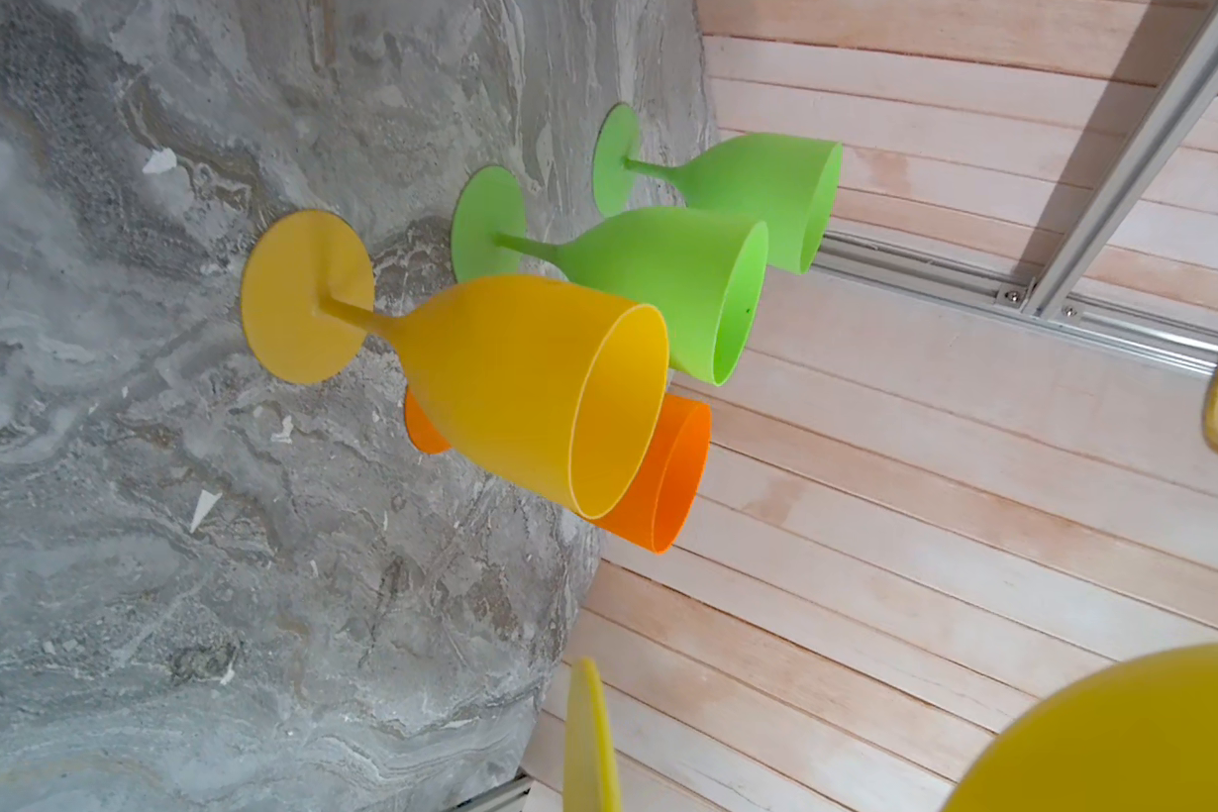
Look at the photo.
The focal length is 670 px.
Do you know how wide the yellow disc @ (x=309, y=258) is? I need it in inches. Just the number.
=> 2.5
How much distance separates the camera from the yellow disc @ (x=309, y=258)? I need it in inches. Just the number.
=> 11.6
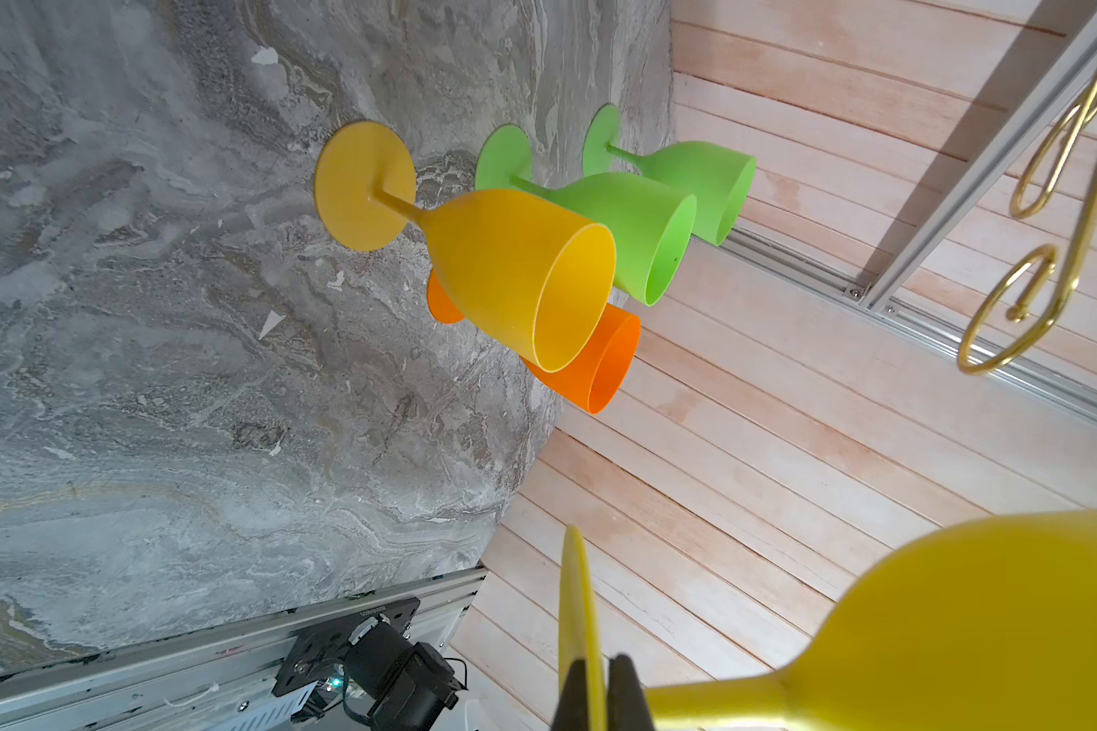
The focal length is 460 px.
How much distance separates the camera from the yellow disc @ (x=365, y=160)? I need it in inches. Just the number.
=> 11.0
